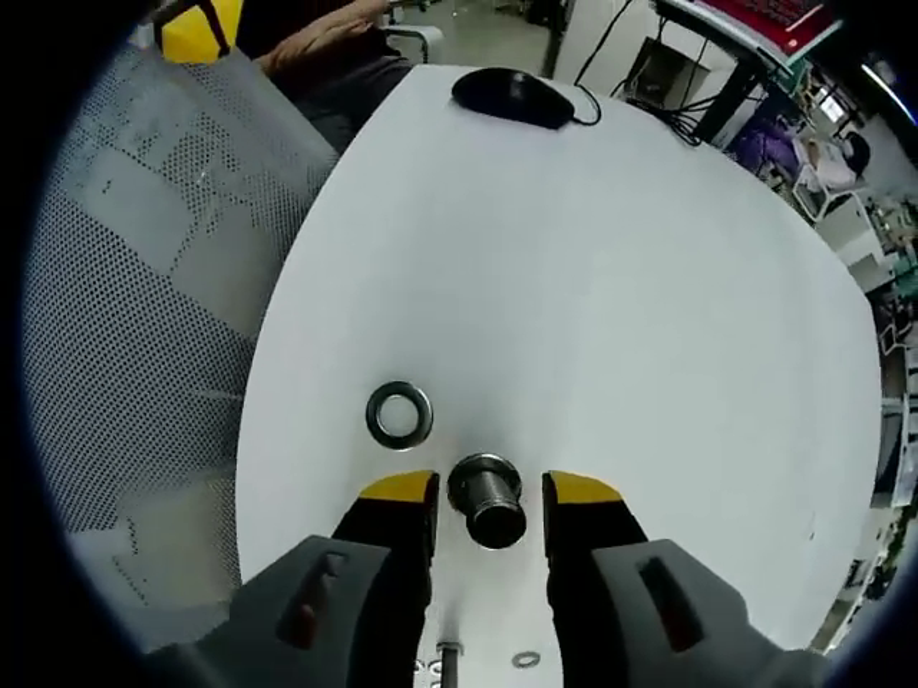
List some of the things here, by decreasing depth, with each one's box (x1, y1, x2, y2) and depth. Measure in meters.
black computer mouse: [452, 67, 575, 129]; 0.198 m
black metal ring: [366, 381, 433, 450]; 0.157 m
dark metal bolt: [448, 454, 526, 549]; 0.104 m

